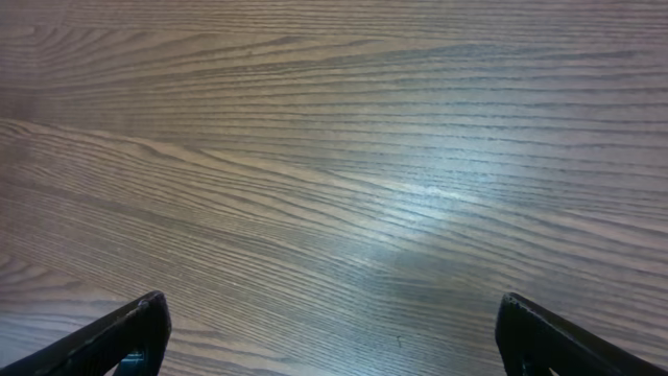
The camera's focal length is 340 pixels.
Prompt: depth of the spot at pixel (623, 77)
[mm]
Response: That's 238 mm.

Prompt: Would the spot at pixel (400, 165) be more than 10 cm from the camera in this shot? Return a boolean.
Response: True

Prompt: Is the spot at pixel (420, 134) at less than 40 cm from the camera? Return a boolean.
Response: True

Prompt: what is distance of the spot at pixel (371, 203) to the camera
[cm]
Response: Roughly 28.0 cm.

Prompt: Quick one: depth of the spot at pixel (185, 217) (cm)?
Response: Estimated at 33.2 cm.

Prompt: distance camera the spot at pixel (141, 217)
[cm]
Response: 34.8 cm, roughly.

